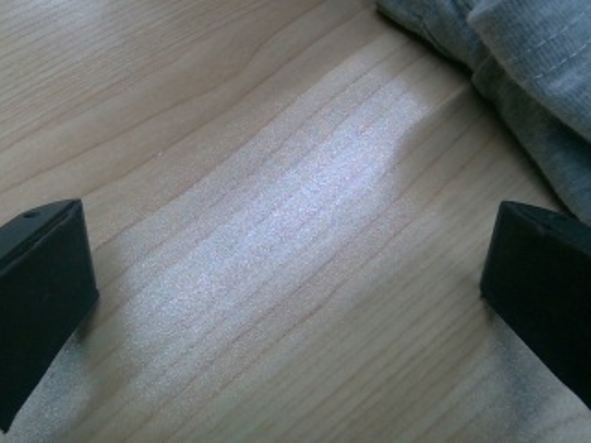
The image puts the point at (215, 126) at a depth of 4.5 inches.
As the crow flies, the point at (289, 292) to the point at (19, 72) is 4.2 inches.
Between the point at (218, 366) and the point at (19, 72), the lens is nearest to the point at (218, 366).
